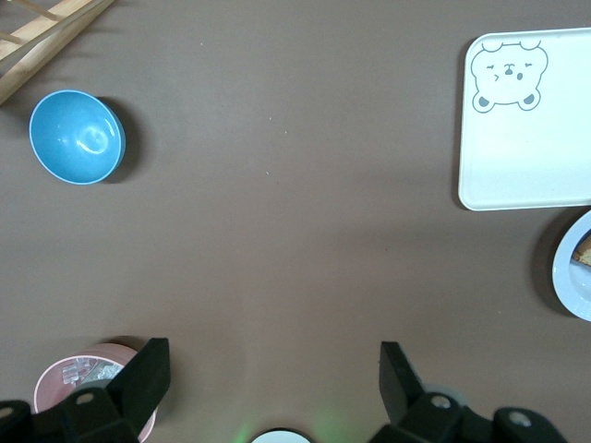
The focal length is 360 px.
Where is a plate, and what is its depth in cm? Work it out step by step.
Position in the image: (526, 115)
Edge pixels: (524, 31), (524, 208)
Apparent size = 208 - 31 = 177 px
True size ~ 26.9 cm
Depth = focal length * true size / apparent size = 360 * 26.9 / 177 = 54.7 cm
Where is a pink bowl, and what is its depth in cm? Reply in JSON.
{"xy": [52, 391], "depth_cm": 61.3}
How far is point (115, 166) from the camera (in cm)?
53.0
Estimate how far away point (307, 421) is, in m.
0.69
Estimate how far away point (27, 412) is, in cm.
9.9
